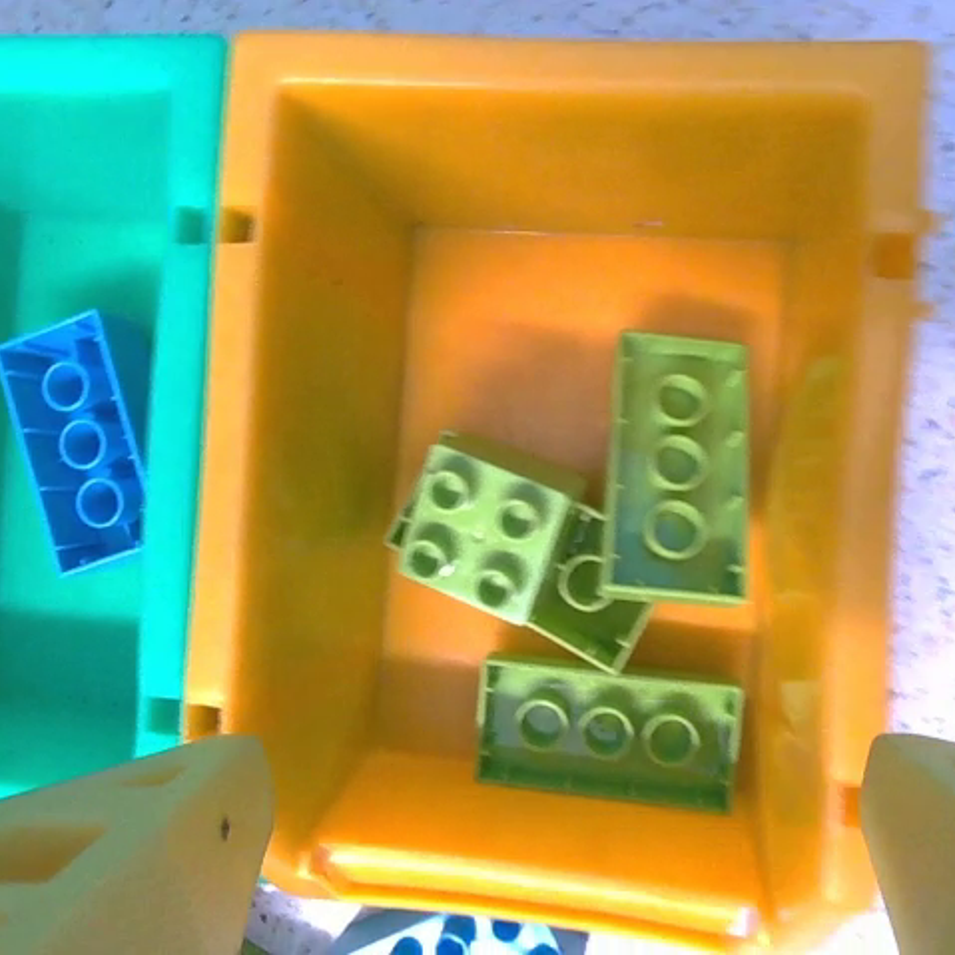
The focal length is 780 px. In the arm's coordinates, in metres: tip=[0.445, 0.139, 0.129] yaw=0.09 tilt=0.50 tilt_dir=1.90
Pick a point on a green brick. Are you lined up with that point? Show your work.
Green brick: at (565, 726)
Spot straight below the gripper: (613, 643)
Error right in the image ~ -0.013 m
Error up in the image ~ -0.022 m
Image right, in the arm's axes = (cos(yaw), sin(yaw)) = (cos(0.09), sin(0.09)) = (0.996, 0.090)
Image up, in the arm's axes = (-sin(yaw), cos(yaw)) = (-0.090, 0.996)
Move = error right * image right + error up * image up = -0.013 * (0.996, 0.090) + (-0.022) * (-0.090, 0.996) = (-0.011, -0.023) m
New position = tip + move = (0.445, 0.139) + (-0.011, -0.023) = (0.434, 0.116) m
Distance to move = sqrt((-0.011)**2 + (-0.023)**2) = 0.025 m
Lined up (within 0.02 m)? 0.025 >= 0.02, so no
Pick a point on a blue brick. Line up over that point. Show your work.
Blue brick: at (74, 377)
Spot straight below the gripper: (613, 643)
Error right in the image ~ -0.144 m
Error up in the image ~ 0.068 m
Image right, in the arm's axes = (cos(yaw), sin(yaw)) = (cos(0.09), sin(0.09)) = (0.996, 0.090)
Image up, in the arm's axes = (-sin(yaw), cos(yaw)) = (-0.090, 0.996)
Move = error right * image right + error up * image up = -0.144 * (0.996, 0.090) + 0.068 * (-0.090, 0.996) = (-0.150, 0.055) m
New position = tip + move = (0.445, 0.139) + (-0.150, 0.055) = (0.295, 0.194) m
Distance to move = sqrt((-0.150)**2 + 0.055**2) = 0.160 m
Already lined up (within 0.02 m)? 0.160 >= 0.02, so no
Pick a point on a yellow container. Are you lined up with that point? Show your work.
Yellow container: at (455, 212)
Spot straight below the gripper: (613, 643)
Error right in the image ~ -0.039 m
Error up in the image ~ 0.107 m
Image right, in the arm's axes = (cos(yaw), sin(yaw)) = (cos(0.09), sin(0.09)) = (0.996, 0.090)
Image up, in the arm's axes = (-sin(yaw), cos(yaw)) = (-0.090, 0.996)
Move = error right * image right + error up * image up = -0.039 * (0.996, 0.090) + 0.107 * (-0.090, 0.996) = (-0.048, 0.103) m
New position = tip + move = (0.445, 0.139) + (-0.048, 0.103) = (0.397, 0.242) m
Distance to move = sqrt((-0.048)**2 + 0.103**2) = 0.114 m
Lined up (within 0.02 m)? 0.114 >= 0.02, so no
